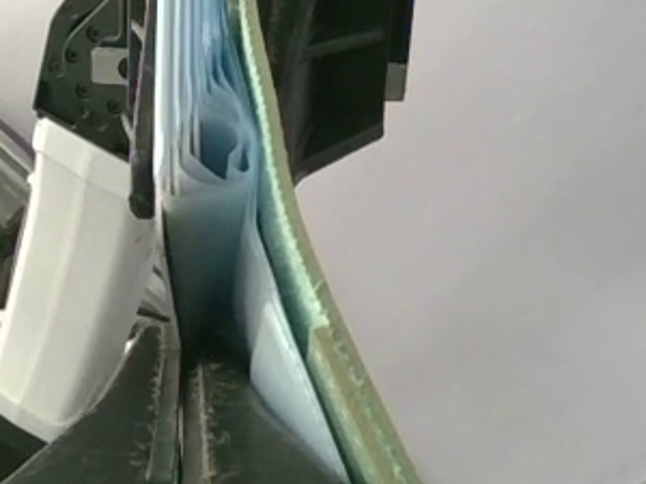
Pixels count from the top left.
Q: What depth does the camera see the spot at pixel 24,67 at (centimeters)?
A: 74.6 centimeters
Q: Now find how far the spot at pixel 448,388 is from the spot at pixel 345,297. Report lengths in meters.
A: 0.113 meters
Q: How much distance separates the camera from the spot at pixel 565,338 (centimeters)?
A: 73.5 centimeters
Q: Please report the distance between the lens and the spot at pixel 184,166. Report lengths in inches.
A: 5.1 inches
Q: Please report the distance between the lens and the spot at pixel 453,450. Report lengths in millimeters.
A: 816 millimeters
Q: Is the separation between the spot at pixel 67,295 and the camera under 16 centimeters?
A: no
